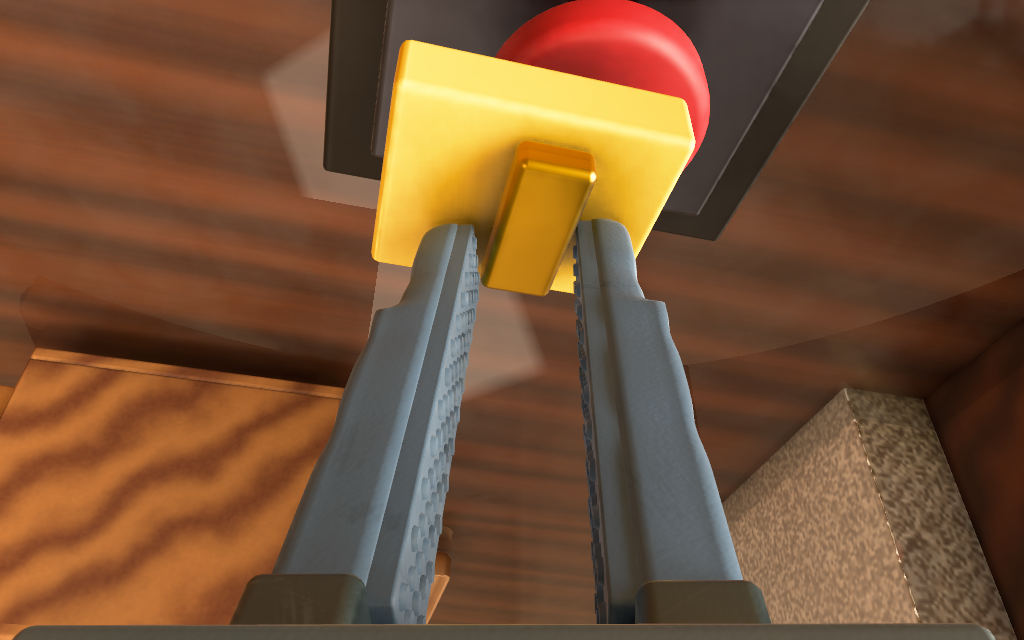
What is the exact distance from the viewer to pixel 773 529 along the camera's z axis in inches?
21.69

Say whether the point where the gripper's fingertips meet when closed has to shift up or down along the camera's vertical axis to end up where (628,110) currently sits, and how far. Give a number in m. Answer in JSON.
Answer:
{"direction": "up", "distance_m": 0.027}

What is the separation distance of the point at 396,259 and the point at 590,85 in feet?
0.191

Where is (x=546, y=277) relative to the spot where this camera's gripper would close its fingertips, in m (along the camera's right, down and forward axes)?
(0.004, 0.005, -0.001)

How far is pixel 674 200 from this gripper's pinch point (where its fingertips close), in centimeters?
9.7

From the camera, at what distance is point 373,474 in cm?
9.3

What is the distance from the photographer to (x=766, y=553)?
555mm

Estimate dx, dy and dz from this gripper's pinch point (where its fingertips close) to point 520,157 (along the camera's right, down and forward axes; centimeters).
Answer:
(-0.2, -1.7, -2.5)

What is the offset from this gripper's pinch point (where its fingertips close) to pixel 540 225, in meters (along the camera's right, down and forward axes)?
(0.003, -0.005, -0.014)

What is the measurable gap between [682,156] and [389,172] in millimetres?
59

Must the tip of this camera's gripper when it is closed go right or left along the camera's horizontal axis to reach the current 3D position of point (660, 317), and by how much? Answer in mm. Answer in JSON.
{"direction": "right", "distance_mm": 21}

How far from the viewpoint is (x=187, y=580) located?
36.7 centimetres

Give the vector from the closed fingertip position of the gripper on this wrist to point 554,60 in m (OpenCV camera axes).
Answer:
(0.006, -0.044, 0.002)

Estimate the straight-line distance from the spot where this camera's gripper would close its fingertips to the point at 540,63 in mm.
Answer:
44

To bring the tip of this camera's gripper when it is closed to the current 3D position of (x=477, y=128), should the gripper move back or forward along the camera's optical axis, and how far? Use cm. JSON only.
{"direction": "back", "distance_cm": 2.3}

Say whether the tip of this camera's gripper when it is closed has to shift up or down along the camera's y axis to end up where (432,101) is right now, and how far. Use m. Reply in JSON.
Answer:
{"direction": "up", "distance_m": 0.027}

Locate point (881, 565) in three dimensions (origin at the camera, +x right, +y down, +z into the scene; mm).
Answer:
(213, 142, 436)

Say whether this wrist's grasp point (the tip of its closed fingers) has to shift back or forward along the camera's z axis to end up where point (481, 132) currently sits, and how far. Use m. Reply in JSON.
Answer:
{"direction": "back", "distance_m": 0.022}

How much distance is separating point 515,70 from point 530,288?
0.047m

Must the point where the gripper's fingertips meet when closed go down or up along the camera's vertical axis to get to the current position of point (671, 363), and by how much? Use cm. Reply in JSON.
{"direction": "down", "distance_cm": 2.1}
